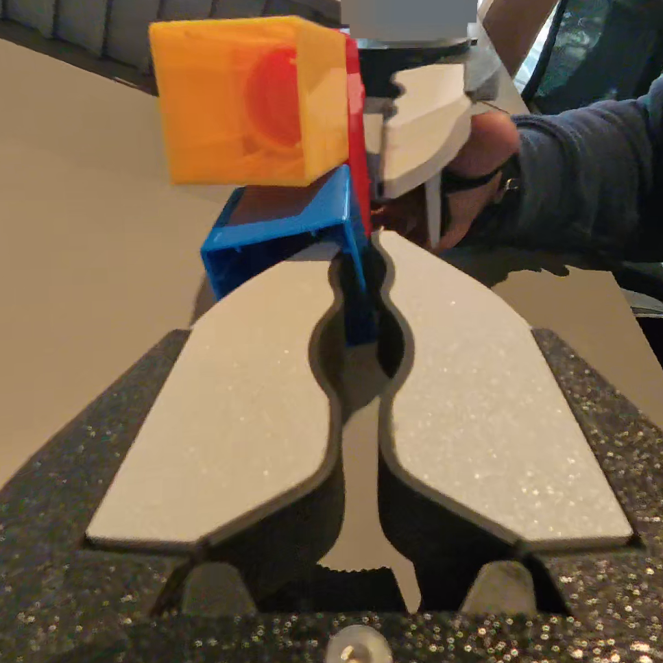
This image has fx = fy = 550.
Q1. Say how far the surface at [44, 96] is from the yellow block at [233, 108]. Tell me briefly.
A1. My estimate is 28.3 cm.

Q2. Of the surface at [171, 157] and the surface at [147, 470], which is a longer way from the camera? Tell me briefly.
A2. The surface at [171, 157] is deeper.

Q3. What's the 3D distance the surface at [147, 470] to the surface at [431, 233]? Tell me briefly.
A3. ~15.9 cm

